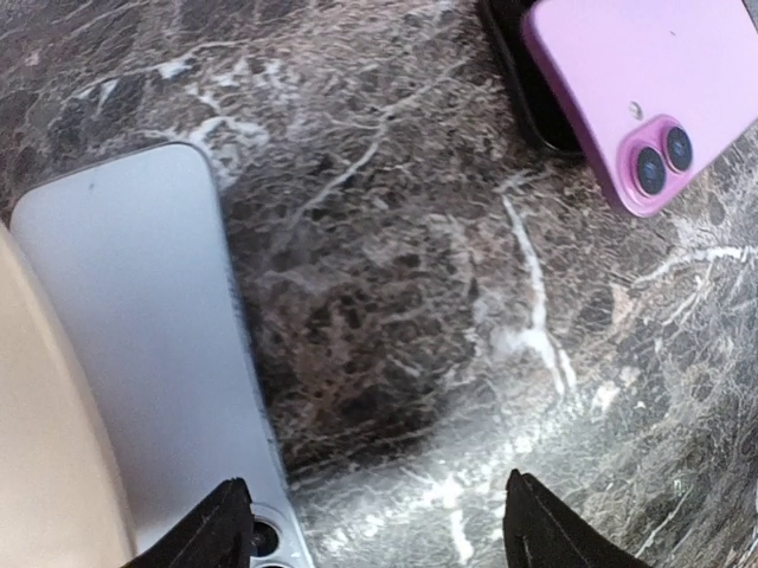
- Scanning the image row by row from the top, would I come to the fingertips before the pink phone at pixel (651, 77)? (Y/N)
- N
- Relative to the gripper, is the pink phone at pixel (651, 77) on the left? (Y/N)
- N
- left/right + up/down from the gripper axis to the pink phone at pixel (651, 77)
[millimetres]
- 85 mm right, 108 mm up
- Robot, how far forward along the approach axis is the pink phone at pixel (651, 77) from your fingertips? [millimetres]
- approx. 50 mm
